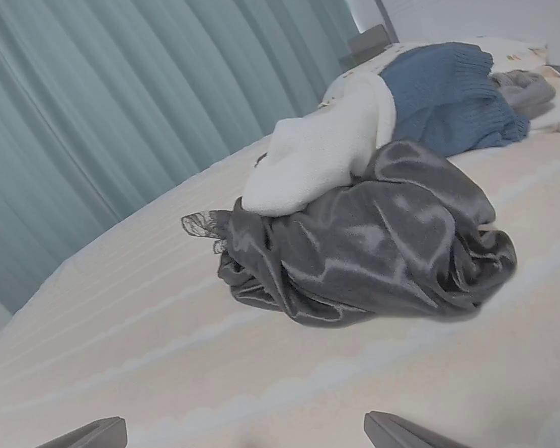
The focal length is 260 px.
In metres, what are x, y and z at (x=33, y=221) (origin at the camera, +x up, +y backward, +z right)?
(0.114, -1.320, -1.630)

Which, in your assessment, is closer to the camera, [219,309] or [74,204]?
[219,309]

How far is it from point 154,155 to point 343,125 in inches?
55.35

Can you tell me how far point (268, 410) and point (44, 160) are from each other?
183.9 cm

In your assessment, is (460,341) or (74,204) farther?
(74,204)

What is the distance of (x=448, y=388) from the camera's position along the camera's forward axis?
9.5 cm

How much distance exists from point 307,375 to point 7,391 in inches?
21.00

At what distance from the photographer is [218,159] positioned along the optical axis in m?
1.44

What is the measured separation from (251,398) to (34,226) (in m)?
2.04

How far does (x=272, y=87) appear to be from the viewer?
1.35 meters

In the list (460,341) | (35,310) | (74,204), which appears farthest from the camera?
(74,204)

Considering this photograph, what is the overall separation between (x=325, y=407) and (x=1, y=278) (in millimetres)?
2622

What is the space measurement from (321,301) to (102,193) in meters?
1.65

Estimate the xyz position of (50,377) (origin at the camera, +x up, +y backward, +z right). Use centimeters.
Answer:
(-18.9, -22.4, -30.3)

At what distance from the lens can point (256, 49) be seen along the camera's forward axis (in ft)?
4.13

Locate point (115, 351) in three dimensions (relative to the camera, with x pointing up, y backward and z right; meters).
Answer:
(-0.128, -0.218, -0.172)

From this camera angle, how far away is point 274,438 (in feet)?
0.33

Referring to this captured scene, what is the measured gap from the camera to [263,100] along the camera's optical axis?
1.36 m

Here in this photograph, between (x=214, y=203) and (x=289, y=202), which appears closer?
(x=289, y=202)

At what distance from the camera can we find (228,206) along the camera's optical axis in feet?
1.50

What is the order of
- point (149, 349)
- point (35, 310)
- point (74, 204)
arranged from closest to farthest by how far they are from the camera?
point (149, 349) → point (35, 310) → point (74, 204)

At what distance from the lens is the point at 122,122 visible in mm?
1267

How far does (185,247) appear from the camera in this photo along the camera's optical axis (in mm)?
384
